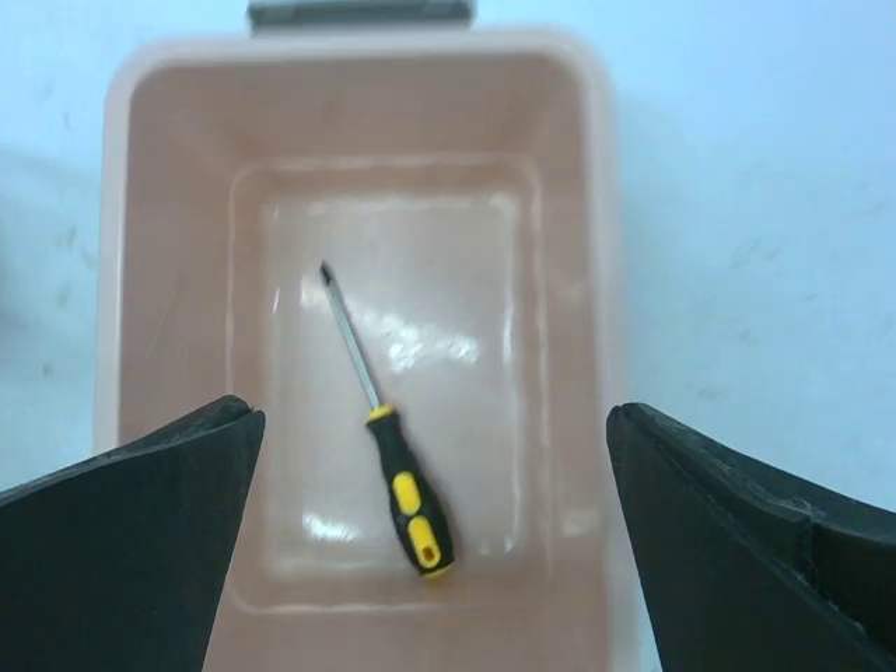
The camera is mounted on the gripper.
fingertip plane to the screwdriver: 0.093 m
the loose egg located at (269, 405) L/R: no loose egg in this image
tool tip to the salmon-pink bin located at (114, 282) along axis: 0.096 m
